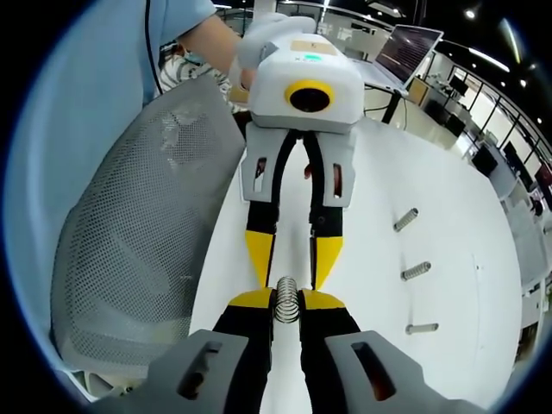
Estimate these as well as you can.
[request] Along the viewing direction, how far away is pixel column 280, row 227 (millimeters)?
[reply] 262mm.
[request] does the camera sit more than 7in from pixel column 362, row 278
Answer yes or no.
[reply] Yes.
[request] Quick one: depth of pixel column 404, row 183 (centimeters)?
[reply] 34cm.
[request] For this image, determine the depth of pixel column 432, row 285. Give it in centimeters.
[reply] 22cm.
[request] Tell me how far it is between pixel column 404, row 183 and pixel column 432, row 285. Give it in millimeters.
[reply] 228mm.
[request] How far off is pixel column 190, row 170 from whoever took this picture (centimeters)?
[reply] 24cm.
